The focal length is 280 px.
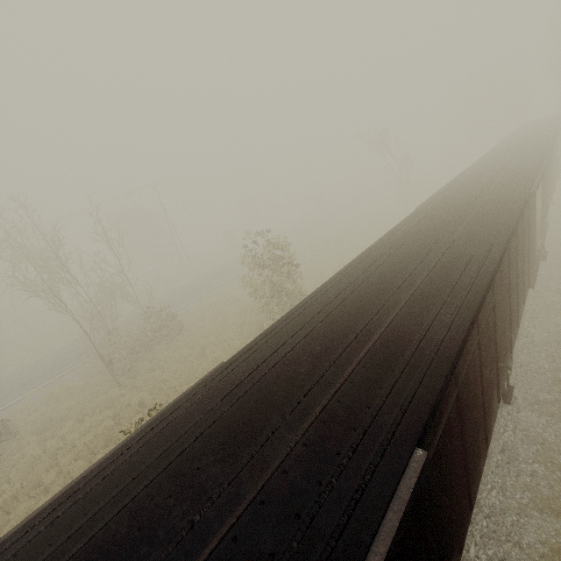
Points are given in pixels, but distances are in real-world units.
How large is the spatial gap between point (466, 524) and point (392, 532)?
401cm

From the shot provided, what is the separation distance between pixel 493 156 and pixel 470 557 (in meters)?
18.8

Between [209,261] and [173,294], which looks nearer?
[173,294]

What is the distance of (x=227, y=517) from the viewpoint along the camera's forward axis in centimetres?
258

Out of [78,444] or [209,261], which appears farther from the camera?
[209,261]

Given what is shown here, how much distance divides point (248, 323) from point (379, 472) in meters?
15.7

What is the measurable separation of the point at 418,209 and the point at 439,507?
32.6 ft

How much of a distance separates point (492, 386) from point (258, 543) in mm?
5922

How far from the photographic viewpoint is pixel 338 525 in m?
2.37

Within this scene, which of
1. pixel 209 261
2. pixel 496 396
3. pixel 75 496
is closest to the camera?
pixel 75 496

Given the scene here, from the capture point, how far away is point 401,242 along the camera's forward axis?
7.77 metres

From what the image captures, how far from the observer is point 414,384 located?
3.46m

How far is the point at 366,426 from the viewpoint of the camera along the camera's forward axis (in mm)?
3082

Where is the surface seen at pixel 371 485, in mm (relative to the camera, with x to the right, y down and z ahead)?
(846, 1908, 2615)

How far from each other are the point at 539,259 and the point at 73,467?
21154 mm

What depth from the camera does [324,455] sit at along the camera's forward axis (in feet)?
9.55

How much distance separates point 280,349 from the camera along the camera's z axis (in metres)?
4.82

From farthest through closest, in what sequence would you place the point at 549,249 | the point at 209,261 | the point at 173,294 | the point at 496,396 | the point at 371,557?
the point at 209,261 → the point at 173,294 → the point at 549,249 → the point at 496,396 → the point at 371,557

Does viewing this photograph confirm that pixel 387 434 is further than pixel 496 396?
No

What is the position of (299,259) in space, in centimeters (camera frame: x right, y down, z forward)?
(186, -212, 2775)

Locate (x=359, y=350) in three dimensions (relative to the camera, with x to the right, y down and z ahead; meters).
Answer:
(1.18, 1.03, 4.16)
